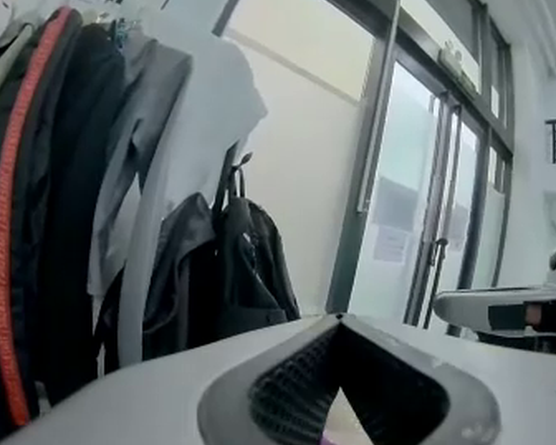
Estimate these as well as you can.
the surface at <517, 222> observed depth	2.24 m.
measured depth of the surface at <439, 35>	1.56 m.
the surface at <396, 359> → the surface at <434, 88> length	2.15 m.
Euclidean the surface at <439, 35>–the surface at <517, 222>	2.44 m.
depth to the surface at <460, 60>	1.52 m.
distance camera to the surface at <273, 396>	0.07 m.
